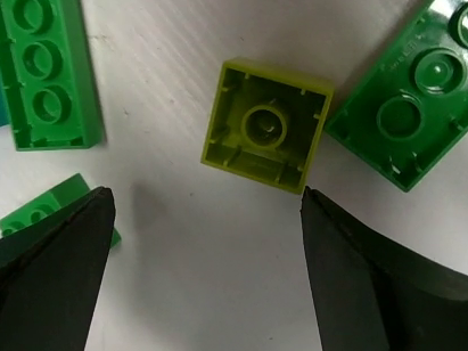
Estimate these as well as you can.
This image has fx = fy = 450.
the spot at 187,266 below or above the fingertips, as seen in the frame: below
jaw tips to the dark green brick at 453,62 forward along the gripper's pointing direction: 0.014 m
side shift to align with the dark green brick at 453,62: 0.069 m right
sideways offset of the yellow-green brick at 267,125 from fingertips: 0.019 m right
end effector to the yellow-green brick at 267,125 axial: 0.009 m
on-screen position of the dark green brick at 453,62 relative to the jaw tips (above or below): above
